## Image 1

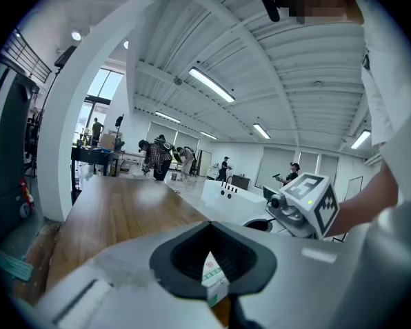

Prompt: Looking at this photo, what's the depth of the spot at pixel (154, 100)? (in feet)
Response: Roughly 11.2 feet from the viewpoint.

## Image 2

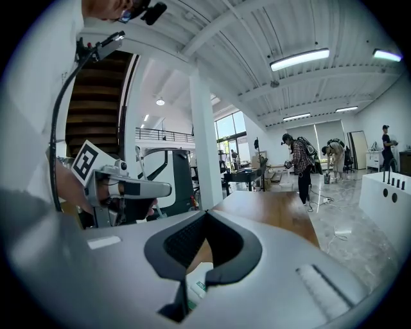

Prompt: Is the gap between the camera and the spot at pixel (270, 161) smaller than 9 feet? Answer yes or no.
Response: no

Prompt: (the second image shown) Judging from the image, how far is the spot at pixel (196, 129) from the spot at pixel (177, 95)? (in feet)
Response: Roughly 19.1 feet in a straight line.

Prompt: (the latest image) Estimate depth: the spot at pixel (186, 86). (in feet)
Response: It's about 15.3 feet away.

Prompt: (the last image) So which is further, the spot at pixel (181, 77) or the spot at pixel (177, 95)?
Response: Looks like the spot at pixel (177, 95).

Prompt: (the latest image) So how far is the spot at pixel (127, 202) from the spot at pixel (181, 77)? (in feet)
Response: approx 19.3 feet

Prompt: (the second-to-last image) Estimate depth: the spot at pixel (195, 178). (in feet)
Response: Maybe 14.8 feet.

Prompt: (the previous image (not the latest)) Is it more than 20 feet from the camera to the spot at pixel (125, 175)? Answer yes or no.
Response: no

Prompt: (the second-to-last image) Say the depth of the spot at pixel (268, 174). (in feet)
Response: I'd estimate 13.5 feet.

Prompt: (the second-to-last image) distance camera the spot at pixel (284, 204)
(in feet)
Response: 0.5 feet or so.

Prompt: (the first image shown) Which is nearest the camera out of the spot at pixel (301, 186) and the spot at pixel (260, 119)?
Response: The spot at pixel (301, 186) is closest.

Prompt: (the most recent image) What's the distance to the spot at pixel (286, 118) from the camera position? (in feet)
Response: I'd say 9.8 feet.

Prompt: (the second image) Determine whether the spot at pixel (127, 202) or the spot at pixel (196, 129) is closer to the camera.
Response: The spot at pixel (127, 202) is in front.

